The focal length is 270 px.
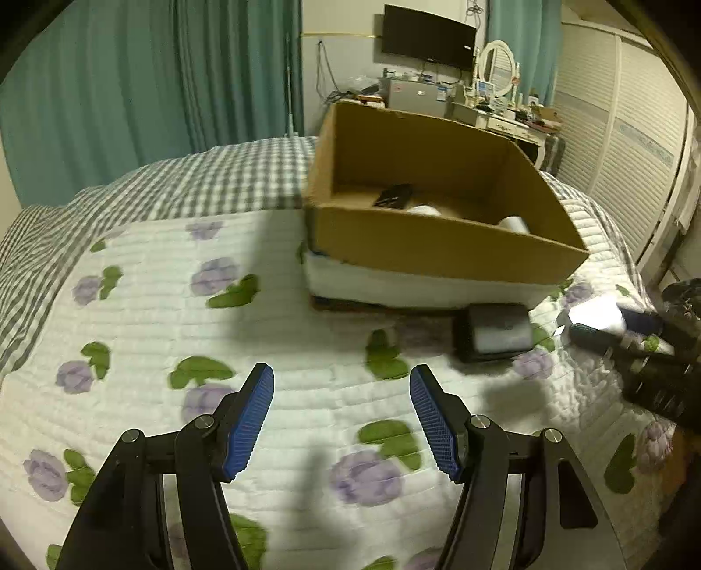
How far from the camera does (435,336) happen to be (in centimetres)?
21.4

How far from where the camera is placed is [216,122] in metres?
1.608

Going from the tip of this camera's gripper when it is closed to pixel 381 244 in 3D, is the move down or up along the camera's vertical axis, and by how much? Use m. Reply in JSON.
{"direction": "up", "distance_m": 0.066}

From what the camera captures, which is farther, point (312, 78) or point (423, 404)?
point (312, 78)

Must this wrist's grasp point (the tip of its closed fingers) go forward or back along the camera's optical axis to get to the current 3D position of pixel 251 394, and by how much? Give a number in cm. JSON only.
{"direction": "back", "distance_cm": 4.1}

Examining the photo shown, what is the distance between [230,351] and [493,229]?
0.654 feet

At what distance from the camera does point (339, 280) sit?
181 mm

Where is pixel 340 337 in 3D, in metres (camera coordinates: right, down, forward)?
(0.001, 0.029, 0.210)

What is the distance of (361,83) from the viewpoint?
4.191ft

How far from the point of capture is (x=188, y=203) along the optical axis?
0.287 metres

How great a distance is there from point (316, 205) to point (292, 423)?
137mm

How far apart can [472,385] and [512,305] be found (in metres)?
0.076

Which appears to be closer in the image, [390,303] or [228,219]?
[390,303]

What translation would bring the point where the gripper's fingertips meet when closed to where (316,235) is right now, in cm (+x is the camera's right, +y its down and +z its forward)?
(-1.3, -7.1, 1.7)

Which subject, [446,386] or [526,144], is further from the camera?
[526,144]

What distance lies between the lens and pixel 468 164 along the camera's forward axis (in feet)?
0.897

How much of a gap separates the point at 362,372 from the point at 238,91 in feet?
7.187

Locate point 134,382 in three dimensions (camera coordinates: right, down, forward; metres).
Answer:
(-0.163, 0.065, 0.161)

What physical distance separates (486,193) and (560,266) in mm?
190

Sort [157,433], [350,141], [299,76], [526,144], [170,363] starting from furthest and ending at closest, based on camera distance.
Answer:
[526,144] → [299,76] → [350,141] → [170,363] → [157,433]

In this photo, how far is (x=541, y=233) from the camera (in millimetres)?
204

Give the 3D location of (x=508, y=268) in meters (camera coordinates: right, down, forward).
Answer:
(0.116, -0.022, 0.159)

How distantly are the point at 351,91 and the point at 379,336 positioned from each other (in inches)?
69.90

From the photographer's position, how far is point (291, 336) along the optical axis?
206mm

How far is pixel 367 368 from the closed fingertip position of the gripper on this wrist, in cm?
7.0

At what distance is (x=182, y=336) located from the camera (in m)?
0.194

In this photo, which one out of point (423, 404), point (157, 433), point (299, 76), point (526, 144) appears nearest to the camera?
point (423, 404)
